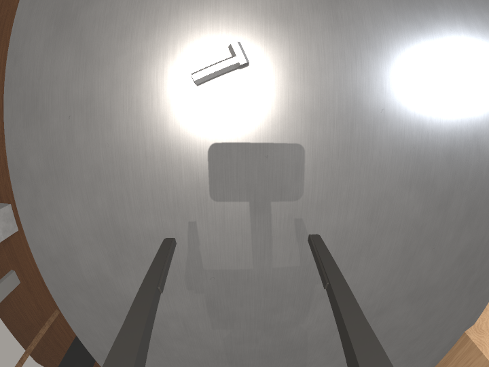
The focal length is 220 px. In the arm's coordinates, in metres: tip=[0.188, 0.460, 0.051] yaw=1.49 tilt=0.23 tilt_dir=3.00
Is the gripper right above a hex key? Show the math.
Hex key: at (223, 65)
Where the gripper would land: (240, 206)
Error right in the picture ≈ -0.009 m
Error up in the picture ≈ 0.104 m
Picture right, in the arm's axes = (cos(yaw), sin(yaw)) = (cos(1.49), sin(1.49)) = (0.081, 0.997)
Picture up, in the arm's axes = (-sin(yaw), cos(yaw)) = (-0.997, 0.081)
Move = error right × picture right + error up × picture up = -0.009 × (0.081, 0.997) + 0.104 × (-0.997, 0.081) = (-0.104, -0.001) m
New position = tip + move = (0.188, 0.460) + (-0.104, -0.001) = (0.084, 0.459) m
Distance to move = √((-0.104)² + (-0.001)²) = 0.104 m
Lined up (within 0.02 m)? 0.104 ≥ 0.02, so no
